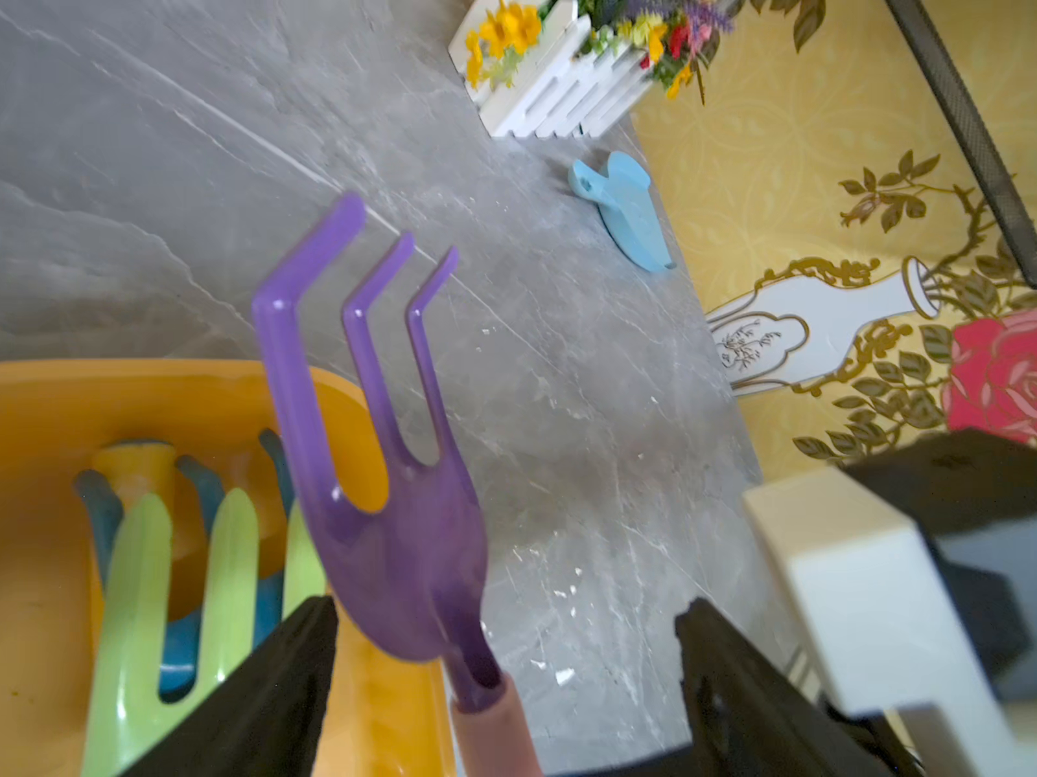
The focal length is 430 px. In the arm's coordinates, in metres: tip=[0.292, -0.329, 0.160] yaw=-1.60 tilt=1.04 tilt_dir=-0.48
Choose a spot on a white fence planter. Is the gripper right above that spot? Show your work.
White fence planter: at (570, 95)
Going straight down, the gripper lands at: (467, 618)
Error right in the image: about 0.160 m
Error up in the image: about 0.409 m
Image right, in the arm's axes = (cos(yaw), sin(yaw)) = (cos(-1.60), sin(-1.60)) = (-0.029, -1.000)
Image up, in the arm's axes = (-sin(yaw), cos(yaw)) = (1.000, -0.029)
Move = error right * image right + error up * image up = 0.160 * (-0.029, -1.000) + 0.409 * (1.000, -0.029) = (0.404, -0.172) m
New position = tip + move = (0.292, -0.329) + (0.404, -0.172) = (0.696, -0.501) m
Length of the move = sqrt(0.404^2 + (-0.172)^2) = 0.439 m
Lined up (within 0.02 m)? 0.439 >= 0.02, so no
